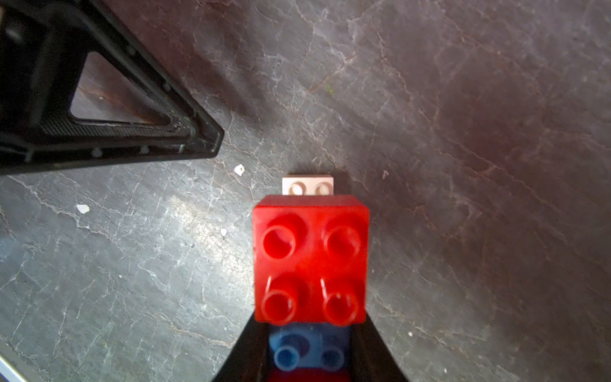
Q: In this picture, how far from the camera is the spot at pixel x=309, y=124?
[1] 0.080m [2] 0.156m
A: 2
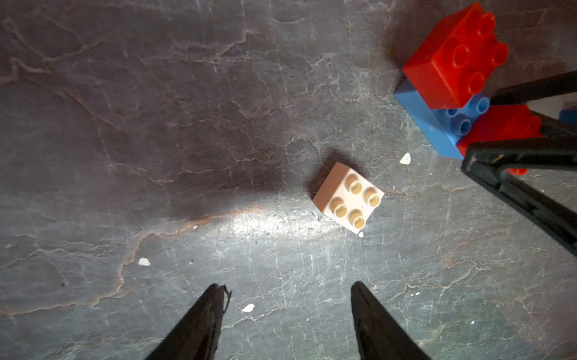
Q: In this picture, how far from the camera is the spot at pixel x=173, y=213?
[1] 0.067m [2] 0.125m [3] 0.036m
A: 2
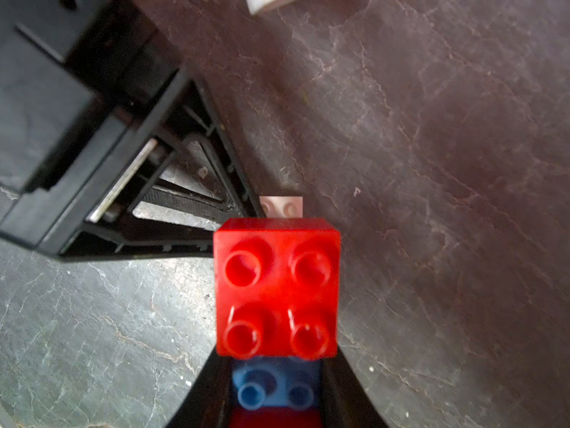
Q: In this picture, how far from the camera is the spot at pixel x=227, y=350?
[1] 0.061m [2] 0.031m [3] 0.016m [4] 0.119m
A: 1
